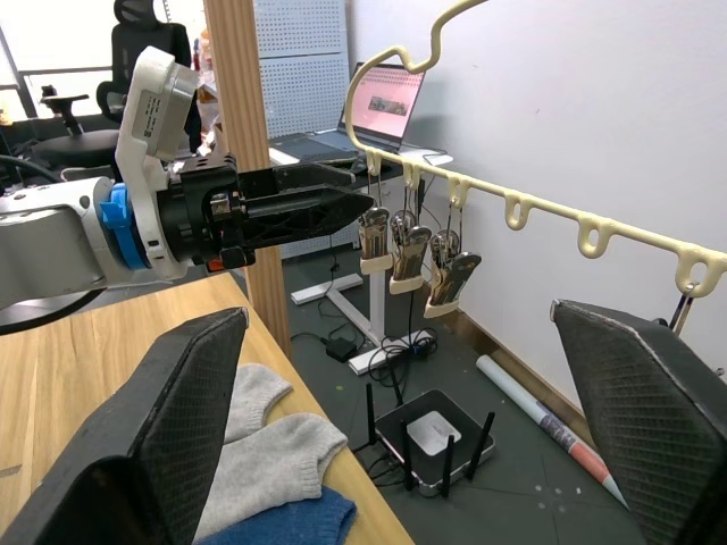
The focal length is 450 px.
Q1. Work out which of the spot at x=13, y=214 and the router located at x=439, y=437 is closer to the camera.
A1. The spot at x=13, y=214.

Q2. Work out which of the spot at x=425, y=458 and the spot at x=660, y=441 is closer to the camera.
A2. The spot at x=660, y=441.

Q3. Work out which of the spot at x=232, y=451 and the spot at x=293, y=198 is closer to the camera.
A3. The spot at x=293, y=198.

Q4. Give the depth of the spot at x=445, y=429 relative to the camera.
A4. 104.7 centimeters.

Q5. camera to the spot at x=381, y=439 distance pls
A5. 103.9 centimeters.

